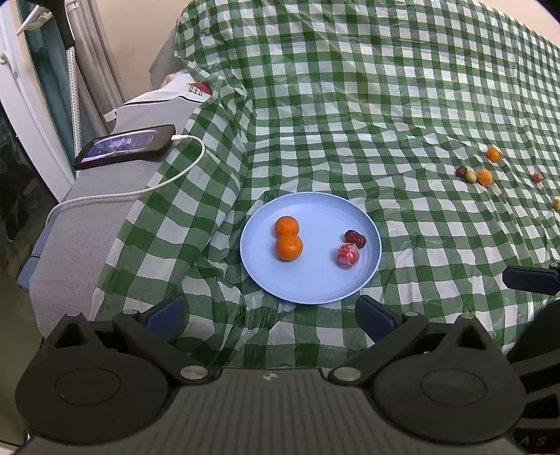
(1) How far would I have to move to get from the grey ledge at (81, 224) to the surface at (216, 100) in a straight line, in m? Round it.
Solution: 0.33 m.
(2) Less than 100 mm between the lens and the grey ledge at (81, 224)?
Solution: No.
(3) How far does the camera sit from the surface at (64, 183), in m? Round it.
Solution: 0.77 m.
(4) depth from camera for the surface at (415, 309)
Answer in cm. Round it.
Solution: 30 cm.
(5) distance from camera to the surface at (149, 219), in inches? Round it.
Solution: 11 in.
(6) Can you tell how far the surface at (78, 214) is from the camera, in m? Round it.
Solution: 0.24 m.
